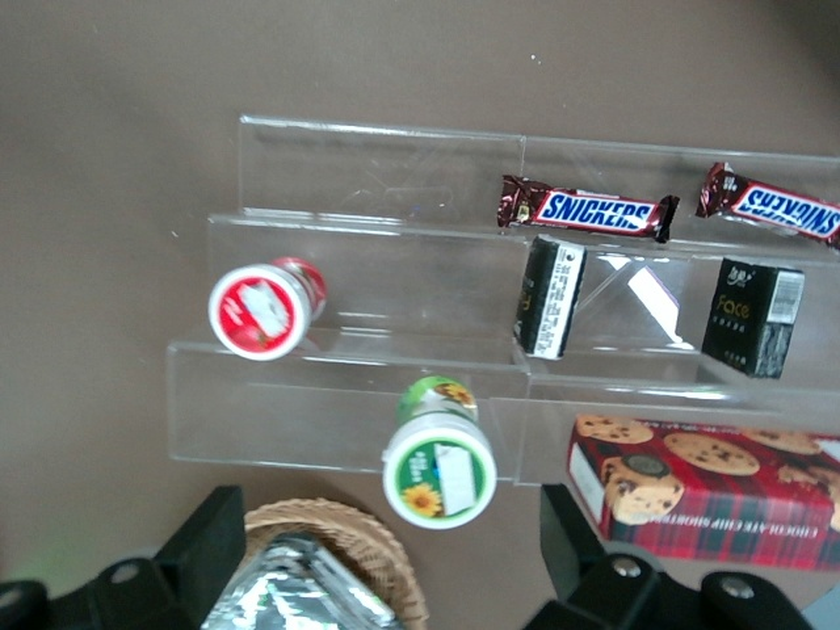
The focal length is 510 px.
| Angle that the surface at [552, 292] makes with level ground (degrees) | 7 degrees |
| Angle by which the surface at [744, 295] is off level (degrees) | 83 degrees |
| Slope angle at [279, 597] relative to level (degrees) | 10 degrees |
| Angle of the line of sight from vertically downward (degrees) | 11 degrees |
